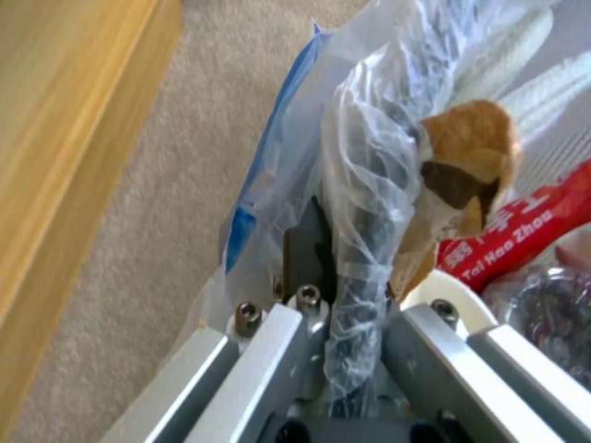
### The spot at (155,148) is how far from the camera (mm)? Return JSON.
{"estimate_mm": 449}

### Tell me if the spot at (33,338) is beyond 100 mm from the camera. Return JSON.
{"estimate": true}

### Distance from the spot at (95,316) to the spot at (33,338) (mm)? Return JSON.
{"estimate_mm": 62}

